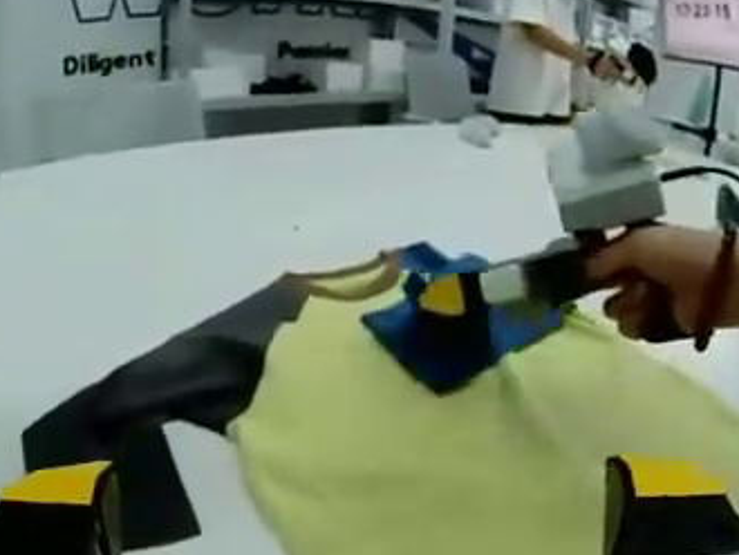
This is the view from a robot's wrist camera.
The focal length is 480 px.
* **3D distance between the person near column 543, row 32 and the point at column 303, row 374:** 1.607m
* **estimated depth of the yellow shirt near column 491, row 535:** 0.234m
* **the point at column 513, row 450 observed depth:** 0.292m
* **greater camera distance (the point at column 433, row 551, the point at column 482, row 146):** The point at column 482, row 146
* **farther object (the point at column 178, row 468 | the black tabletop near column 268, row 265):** No black tabletop in this image
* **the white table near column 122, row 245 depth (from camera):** 0.526m
